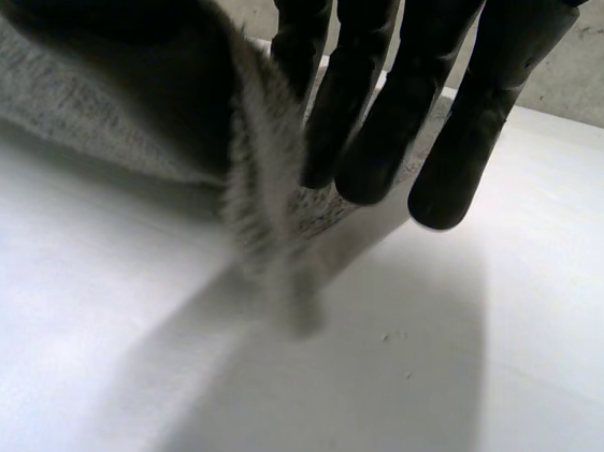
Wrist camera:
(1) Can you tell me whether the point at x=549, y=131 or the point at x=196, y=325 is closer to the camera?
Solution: the point at x=196, y=325
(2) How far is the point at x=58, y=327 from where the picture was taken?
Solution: approximately 4.9 in
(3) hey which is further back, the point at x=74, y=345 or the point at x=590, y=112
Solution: the point at x=590, y=112
